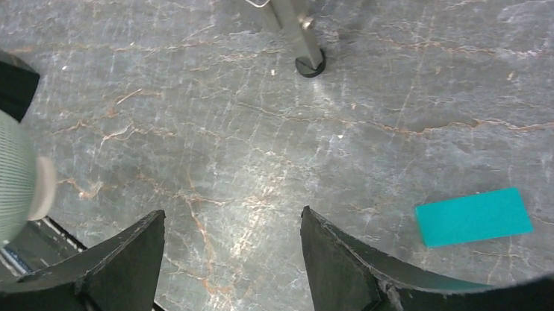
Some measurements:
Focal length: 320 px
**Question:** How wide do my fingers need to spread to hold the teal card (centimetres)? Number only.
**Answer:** 2.4

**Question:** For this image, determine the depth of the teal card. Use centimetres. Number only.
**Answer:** 17.4

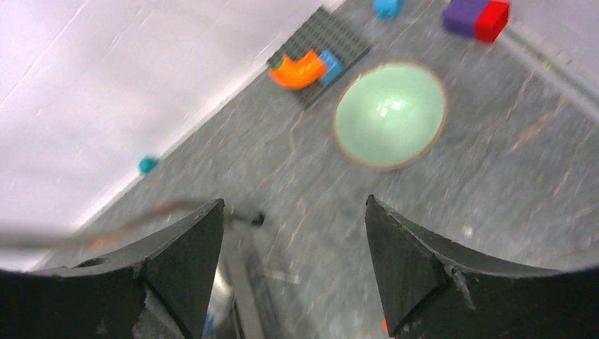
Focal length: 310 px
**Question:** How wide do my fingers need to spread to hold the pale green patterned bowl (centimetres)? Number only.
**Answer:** 11.9

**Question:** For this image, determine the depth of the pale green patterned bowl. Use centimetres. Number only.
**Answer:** 34.5

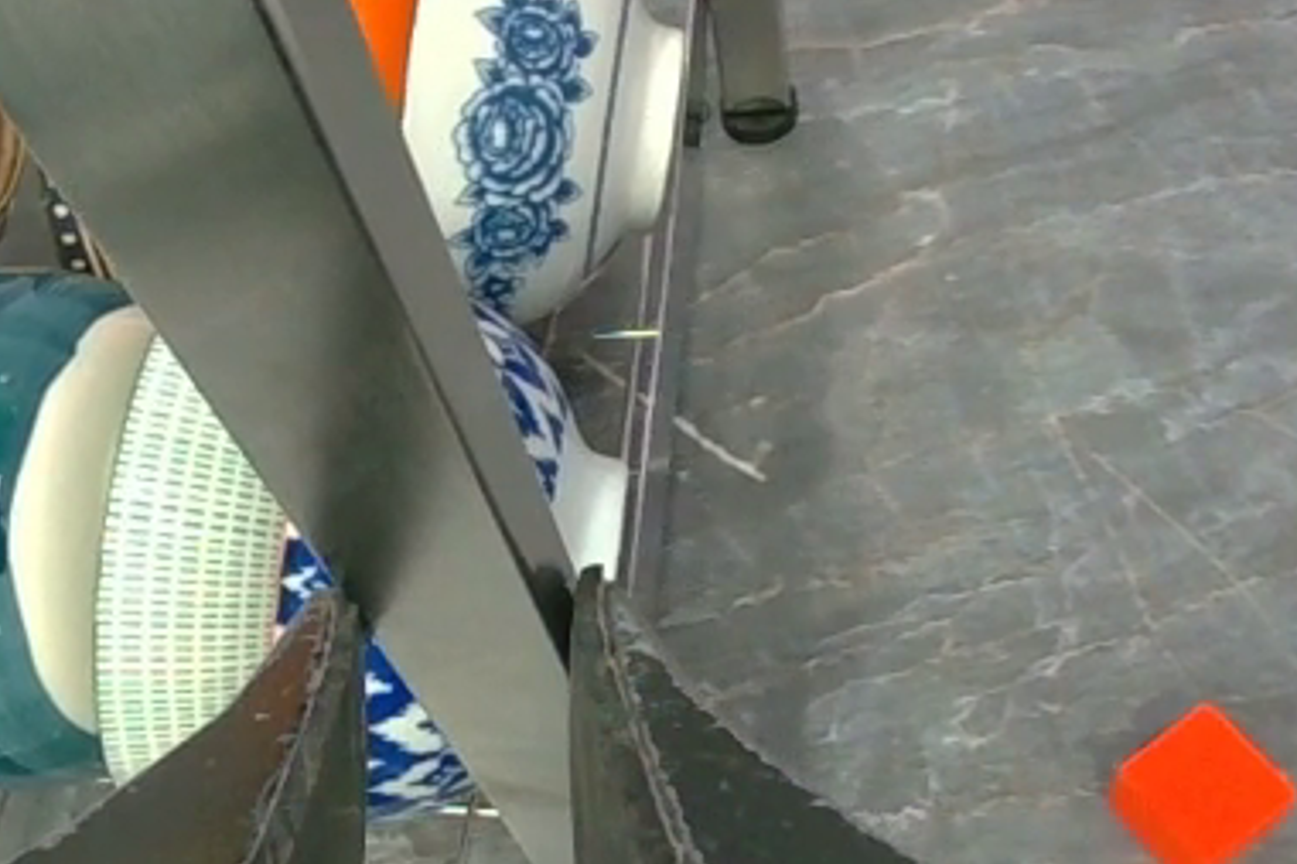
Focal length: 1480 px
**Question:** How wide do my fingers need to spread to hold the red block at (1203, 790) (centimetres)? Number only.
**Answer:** 3.0

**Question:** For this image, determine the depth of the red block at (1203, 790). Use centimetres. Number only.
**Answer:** 30.1

